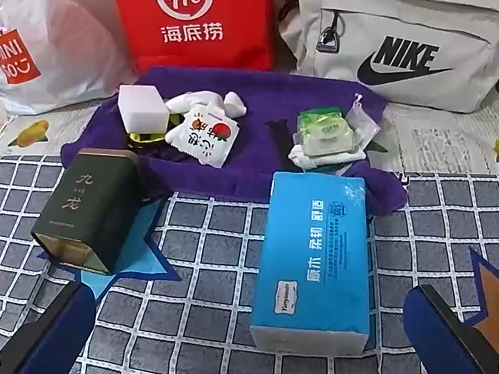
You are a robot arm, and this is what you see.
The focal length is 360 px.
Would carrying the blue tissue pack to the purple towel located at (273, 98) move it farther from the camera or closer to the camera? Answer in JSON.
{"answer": "farther"}
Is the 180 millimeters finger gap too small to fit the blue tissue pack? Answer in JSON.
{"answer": false}
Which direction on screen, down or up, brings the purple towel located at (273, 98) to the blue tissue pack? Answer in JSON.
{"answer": "down"}
